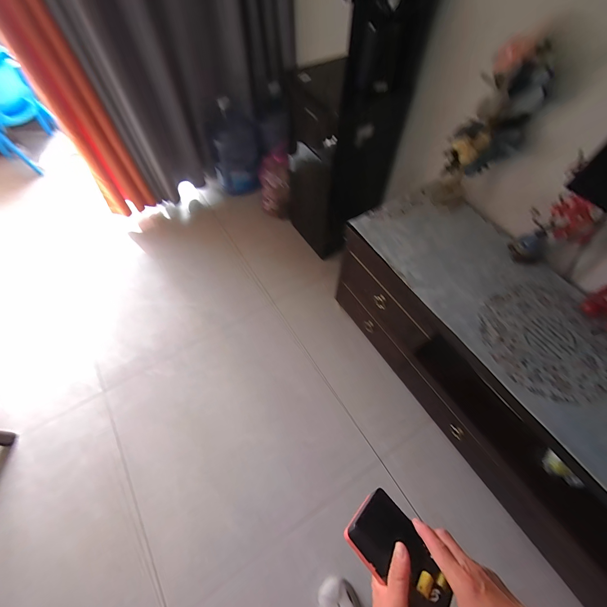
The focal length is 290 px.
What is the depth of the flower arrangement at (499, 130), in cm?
69.8
